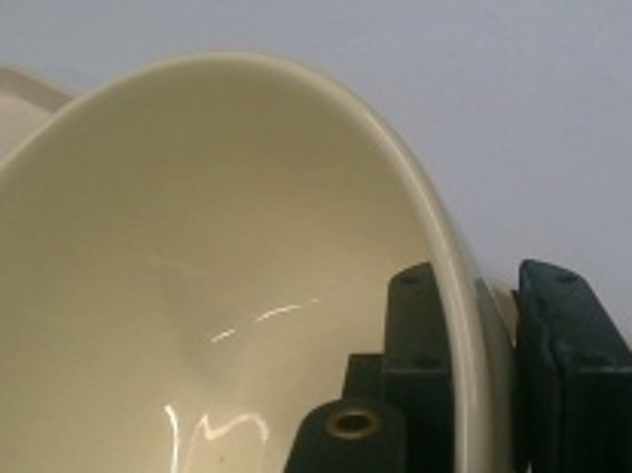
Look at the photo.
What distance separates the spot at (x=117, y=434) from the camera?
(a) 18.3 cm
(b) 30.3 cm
(a)
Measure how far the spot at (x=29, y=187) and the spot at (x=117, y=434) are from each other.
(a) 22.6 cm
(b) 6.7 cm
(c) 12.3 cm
(b)
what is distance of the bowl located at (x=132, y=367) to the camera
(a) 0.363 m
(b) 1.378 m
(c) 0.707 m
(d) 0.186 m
(d)
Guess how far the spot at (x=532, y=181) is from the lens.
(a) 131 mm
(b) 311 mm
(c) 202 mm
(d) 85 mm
(c)
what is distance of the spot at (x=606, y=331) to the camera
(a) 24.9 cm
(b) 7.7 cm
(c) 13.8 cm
(b)
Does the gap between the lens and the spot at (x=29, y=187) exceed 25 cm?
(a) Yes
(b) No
(b)
